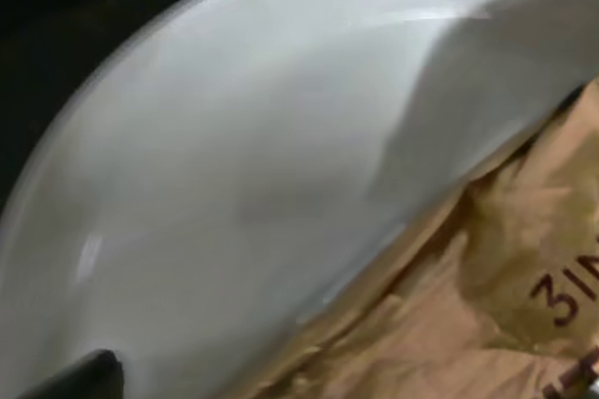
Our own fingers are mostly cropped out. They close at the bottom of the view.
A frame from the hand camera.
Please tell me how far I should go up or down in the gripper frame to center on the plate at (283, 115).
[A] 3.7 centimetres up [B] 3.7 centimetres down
A
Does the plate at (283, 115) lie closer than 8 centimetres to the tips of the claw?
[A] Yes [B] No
A
